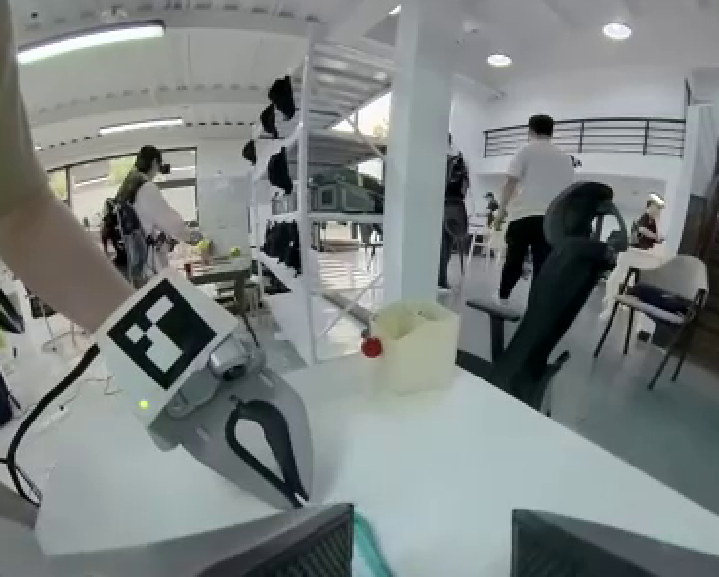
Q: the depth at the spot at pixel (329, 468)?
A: That's 0.260 meters.
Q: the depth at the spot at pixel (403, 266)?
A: That's 1.561 meters.
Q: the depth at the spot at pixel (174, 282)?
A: That's 0.194 meters.
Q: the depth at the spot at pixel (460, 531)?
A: That's 0.173 meters.
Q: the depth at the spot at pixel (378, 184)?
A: That's 1.681 meters.
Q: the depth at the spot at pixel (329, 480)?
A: That's 0.245 meters.
